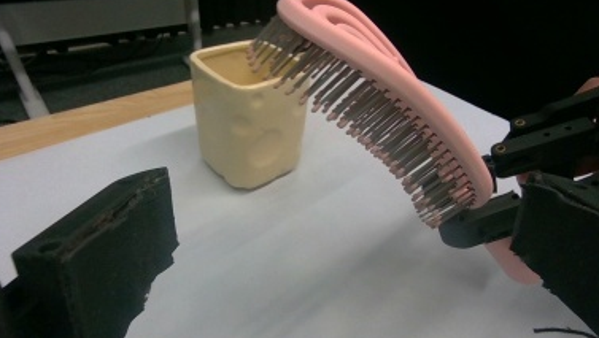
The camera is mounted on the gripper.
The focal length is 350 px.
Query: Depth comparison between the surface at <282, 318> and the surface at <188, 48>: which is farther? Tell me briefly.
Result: Looks like the surface at <188, 48>.
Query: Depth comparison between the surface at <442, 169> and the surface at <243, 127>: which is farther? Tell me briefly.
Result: Looks like the surface at <243, 127>.
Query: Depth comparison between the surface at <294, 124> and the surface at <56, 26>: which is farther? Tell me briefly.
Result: Looks like the surface at <56, 26>.
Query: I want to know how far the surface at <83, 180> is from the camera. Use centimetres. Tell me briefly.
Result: Maybe 32.5 centimetres.
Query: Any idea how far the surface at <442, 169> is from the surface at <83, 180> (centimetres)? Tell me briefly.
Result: Around 32.2 centimetres.
